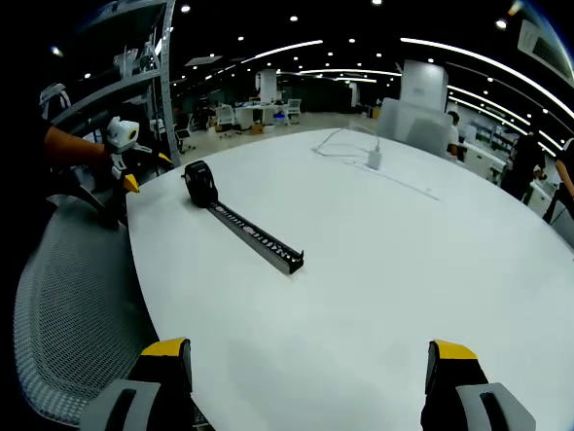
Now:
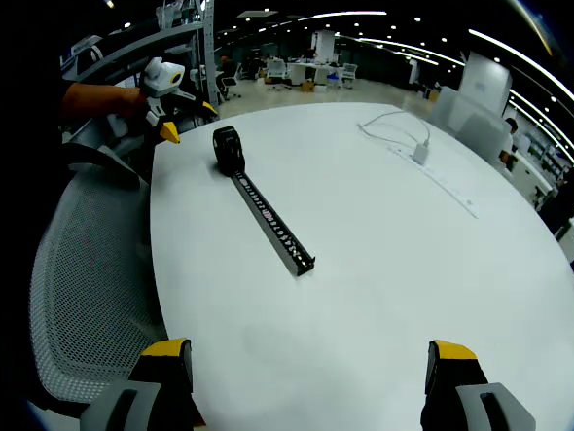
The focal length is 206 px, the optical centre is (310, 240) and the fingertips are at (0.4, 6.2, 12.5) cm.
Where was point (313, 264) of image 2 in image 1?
[302, 260]
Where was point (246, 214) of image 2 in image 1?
[228, 234]
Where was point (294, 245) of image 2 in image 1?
[280, 248]
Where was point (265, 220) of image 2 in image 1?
[247, 234]
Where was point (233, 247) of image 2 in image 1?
[220, 262]
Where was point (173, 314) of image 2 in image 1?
[166, 331]
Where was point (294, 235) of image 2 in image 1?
[278, 240]
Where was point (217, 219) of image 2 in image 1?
[200, 243]
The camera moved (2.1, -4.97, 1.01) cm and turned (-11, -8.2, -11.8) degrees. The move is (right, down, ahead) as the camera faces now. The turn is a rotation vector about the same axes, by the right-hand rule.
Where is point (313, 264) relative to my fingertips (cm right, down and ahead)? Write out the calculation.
In image 1: (302, 260)
Lens distortion: small
With the camera's turn undone = (302, 260) rotated by (11, 8.2, 11.8) degrees = (332, 222)
Shift in y = 222 - 264 = -42 px
Pixels from centre = 222 - 240 = -18 px
Depth = (focal length * move down - pixels from centre * move ahead) / shift = (206 * (-4.97) - (-18) * 1.01) / (-42) = (-1023.82 - (-18.18)) / (-42) = -1005.64 / (-42) = 23.9 cm
Right of the camera = (x - centre x) * depth / focal length = (313 - 310) * 23.9 / 206 = 0.3 cm
Down from the camera = (y - centre y) * depth / focal length = (264 - 240) * 23.9 / 206 = 2.8 cm
From the fingertips = (right, down, depth) - fingertips = (0.3, 2.8, 23.9) - (0.4, 6.2, 12.5) = (-0.1, -3.4, 11.4) cm
Between the fingers? no
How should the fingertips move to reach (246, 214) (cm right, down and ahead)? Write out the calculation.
In image 1: (228, 234)
Lens distortion: small
With the camera's turn undone = (228, 234) rotated by (11, 8.2, 11.8) degrees = (265, 181)
Shift in y = 181 - 214 = -33 px
Pixels from centre = 181 - 240 = -59 px
Depth = (focal length * move down - pixels from centre * move ahead) / shift = (206 * (-4.97) - (-59) * 1.01) / (-33) = (-1023.82 - (-59.59)) / (-33) = -964.23 / (-33) = 29.2 cm
Right of the camera ≈ -9.4 cm
Down from the camera ≈ -3.7 cm
From the fingertips = (right, down, depth) - fingertips = (-9.4, -3.7, 29.2) - (0.4, 6.2, 12.5) = (-9.8, -9.9, 16.7) cm
Between the fingers? no
